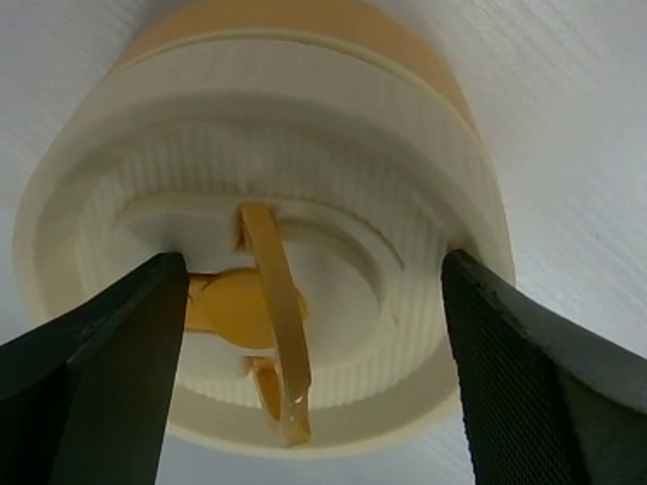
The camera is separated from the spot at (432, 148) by 13 cm.
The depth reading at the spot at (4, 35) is 18 cm.
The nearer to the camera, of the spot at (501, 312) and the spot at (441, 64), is the spot at (501, 312).
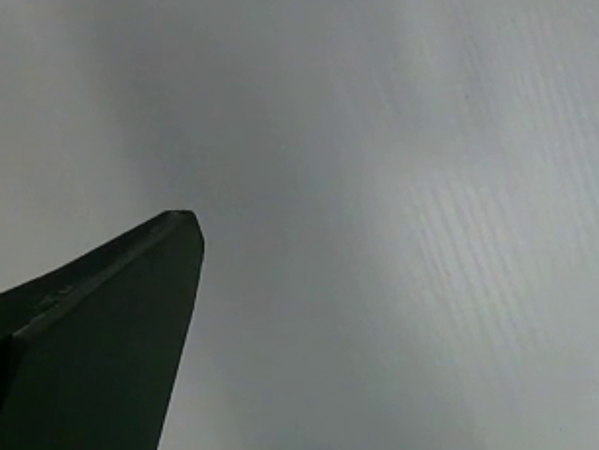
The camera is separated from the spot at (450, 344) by 32 cm.
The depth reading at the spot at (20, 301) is 11 cm.
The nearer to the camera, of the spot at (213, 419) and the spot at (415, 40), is the spot at (415, 40).
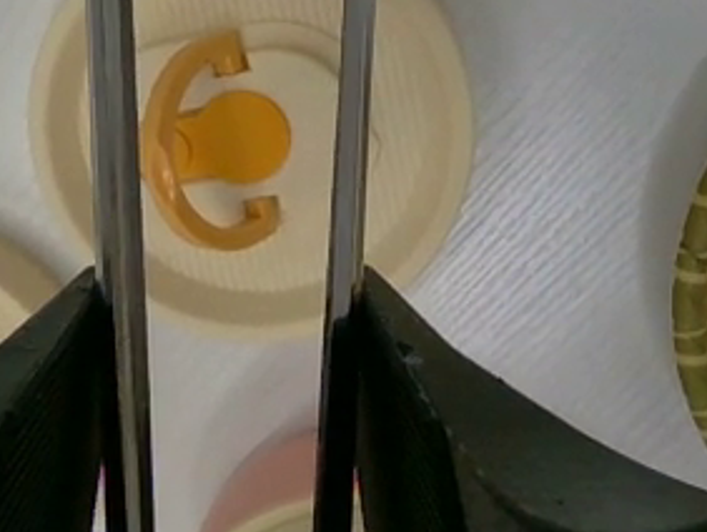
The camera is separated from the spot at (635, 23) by 25 cm.
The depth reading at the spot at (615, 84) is 26 cm.
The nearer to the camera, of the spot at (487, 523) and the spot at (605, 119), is the spot at (487, 523).
